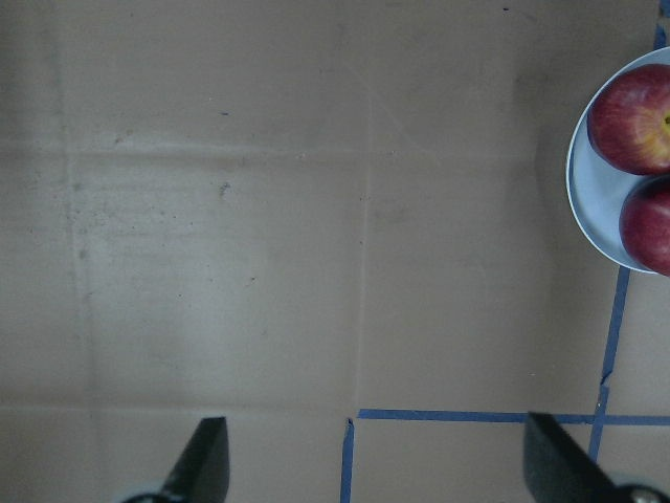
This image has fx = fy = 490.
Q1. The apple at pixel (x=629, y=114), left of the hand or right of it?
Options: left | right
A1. right

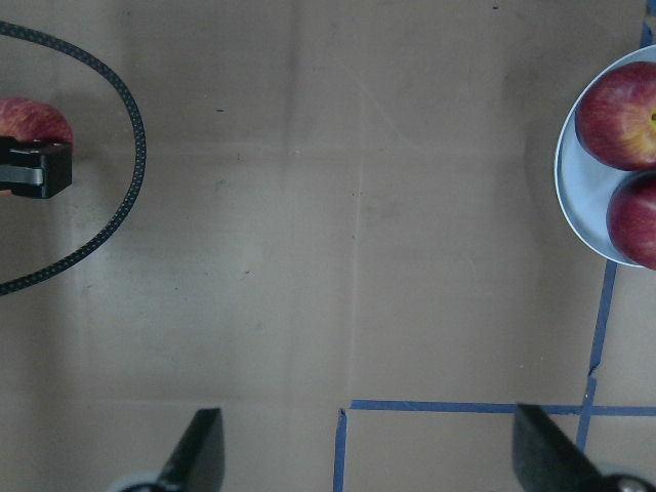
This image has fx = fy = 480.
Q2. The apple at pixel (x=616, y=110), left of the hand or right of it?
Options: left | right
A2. right

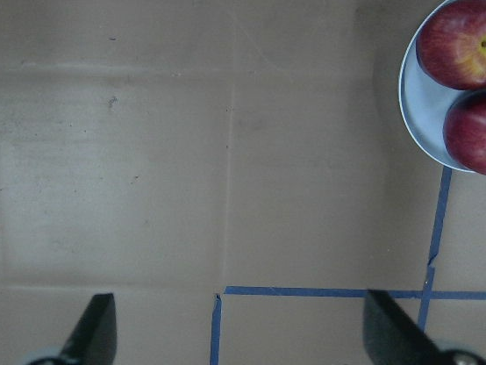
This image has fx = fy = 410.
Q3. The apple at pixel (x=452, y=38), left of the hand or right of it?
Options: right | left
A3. right

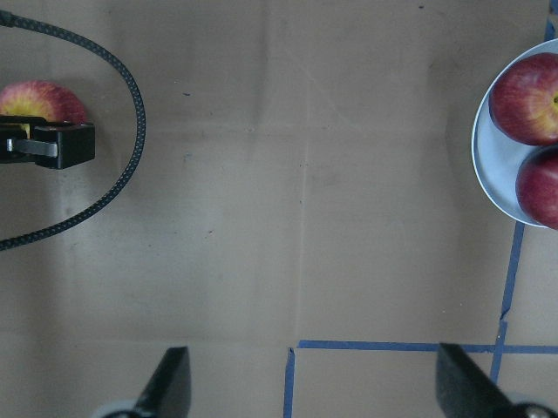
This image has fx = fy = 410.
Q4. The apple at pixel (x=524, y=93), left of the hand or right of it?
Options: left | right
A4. right

